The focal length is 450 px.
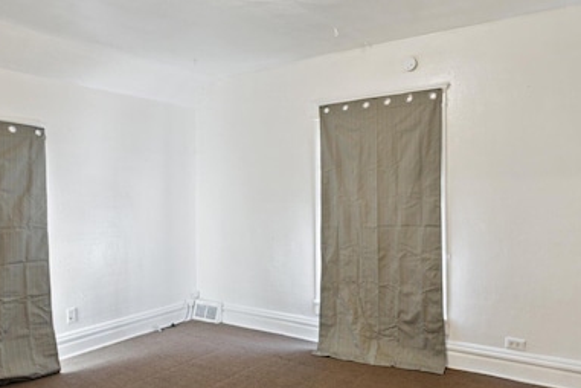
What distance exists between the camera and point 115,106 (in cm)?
432

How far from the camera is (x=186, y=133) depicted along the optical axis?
501cm

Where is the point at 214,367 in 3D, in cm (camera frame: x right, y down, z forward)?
(-60, 137, 356)

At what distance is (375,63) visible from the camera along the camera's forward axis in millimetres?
3852

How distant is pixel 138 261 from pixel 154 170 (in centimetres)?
94

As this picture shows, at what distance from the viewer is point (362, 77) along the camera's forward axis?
3.94 m

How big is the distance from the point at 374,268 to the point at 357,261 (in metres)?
0.17

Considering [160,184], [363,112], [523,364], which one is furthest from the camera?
[160,184]

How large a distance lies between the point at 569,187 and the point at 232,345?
9.84ft

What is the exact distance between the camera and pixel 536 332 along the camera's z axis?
3.12m

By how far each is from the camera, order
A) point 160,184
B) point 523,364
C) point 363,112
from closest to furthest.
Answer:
point 523,364 → point 363,112 → point 160,184

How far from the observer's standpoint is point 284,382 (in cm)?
324

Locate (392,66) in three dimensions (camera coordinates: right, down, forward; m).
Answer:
(0.85, -1.06, 3.76)

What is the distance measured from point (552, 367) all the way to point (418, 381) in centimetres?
91

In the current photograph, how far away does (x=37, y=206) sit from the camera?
367 cm

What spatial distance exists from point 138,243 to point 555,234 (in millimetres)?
3652

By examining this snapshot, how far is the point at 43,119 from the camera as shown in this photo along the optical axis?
149 inches

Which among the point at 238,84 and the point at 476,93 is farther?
the point at 238,84

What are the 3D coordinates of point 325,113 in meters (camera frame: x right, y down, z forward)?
(0.32, -0.71, 4.06)

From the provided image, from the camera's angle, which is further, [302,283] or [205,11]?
[302,283]

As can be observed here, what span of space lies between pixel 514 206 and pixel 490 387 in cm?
127

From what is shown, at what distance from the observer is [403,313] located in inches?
142
